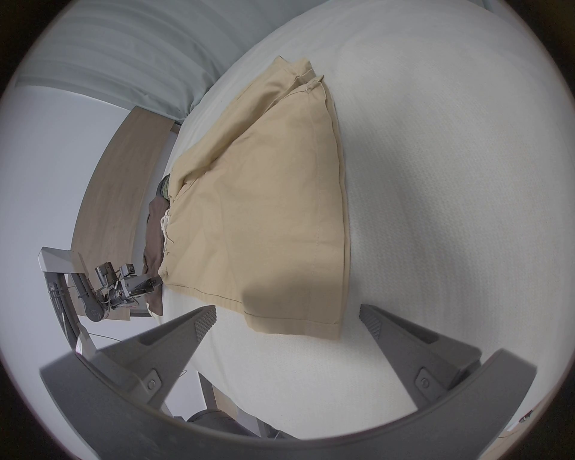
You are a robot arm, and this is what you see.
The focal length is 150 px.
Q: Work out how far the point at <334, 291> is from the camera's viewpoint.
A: 9.9 cm.
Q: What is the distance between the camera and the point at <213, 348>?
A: 18.2 cm.
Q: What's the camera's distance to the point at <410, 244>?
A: 7.8 cm.
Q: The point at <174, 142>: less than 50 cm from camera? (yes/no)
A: No.
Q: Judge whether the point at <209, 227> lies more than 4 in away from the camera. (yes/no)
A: Yes.
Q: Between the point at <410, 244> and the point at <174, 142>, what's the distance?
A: 151.2 cm.
